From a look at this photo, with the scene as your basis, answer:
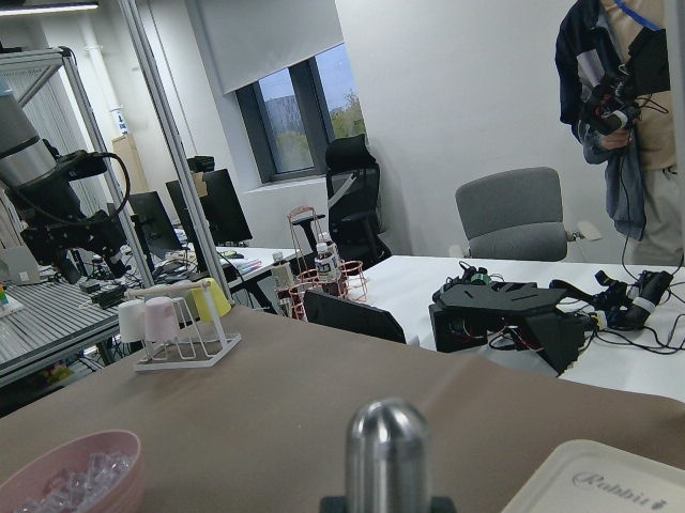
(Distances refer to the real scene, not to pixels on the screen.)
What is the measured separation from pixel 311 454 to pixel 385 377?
0.20 m

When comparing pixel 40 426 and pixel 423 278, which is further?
pixel 423 278

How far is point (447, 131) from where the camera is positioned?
2.87 meters

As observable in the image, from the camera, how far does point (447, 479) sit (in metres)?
0.59

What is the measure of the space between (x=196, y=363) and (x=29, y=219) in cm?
50.4

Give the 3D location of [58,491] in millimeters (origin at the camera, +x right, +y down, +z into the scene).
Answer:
(-387, 321, 667)

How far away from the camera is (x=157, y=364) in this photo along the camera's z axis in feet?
3.77

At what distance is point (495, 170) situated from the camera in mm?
2754

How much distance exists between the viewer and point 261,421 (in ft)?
2.69

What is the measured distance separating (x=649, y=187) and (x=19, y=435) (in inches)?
66.72

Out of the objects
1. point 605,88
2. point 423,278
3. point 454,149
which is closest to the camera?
point 605,88

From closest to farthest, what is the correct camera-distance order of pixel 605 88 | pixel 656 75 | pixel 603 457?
pixel 603 457 → pixel 656 75 → pixel 605 88

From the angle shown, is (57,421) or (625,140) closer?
(57,421)

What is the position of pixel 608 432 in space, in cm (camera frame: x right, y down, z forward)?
(32.0, 21.5, 59.8)

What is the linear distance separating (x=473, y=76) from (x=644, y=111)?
55.13 inches

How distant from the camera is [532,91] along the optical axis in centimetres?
243.9

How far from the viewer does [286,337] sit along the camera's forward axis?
113.0 cm

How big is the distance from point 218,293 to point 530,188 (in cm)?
155.7

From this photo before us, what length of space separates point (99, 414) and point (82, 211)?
0.48 m

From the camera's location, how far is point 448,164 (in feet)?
9.67

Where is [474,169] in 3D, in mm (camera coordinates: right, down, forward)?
(751, -492, 2839)

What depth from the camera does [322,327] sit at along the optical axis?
3.713ft

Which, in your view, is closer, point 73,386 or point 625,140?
point 73,386
